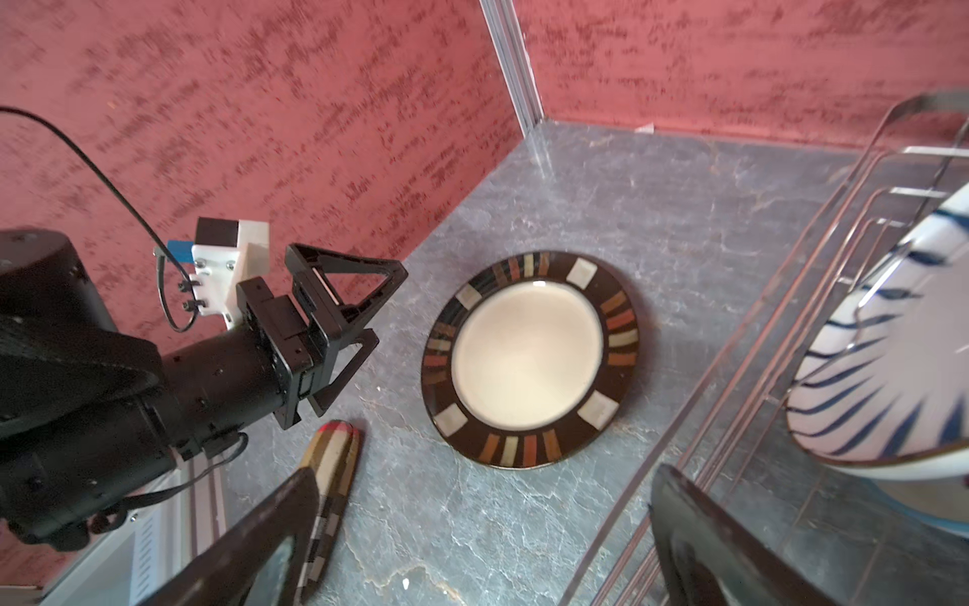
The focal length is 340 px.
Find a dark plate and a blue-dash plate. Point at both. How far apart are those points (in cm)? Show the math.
Dark plate: pixel (496, 447), depth: about 29.3 cm
Blue-dash plate: pixel (876, 405), depth: about 17.1 cm
Offset across the image: about 19.8 cm
Depth offset = 29.3 - 17.1 = 12.2 cm
Straight-line distance = sqrt(offset across the image^2 + depth offset^2) = sqrt(19.8^2 + 12.2^2) = 23.3 cm
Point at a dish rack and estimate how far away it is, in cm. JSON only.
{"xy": [873, 209], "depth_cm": 29.9}
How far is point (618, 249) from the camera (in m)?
0.38
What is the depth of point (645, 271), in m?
0.35
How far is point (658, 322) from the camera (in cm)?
31.8
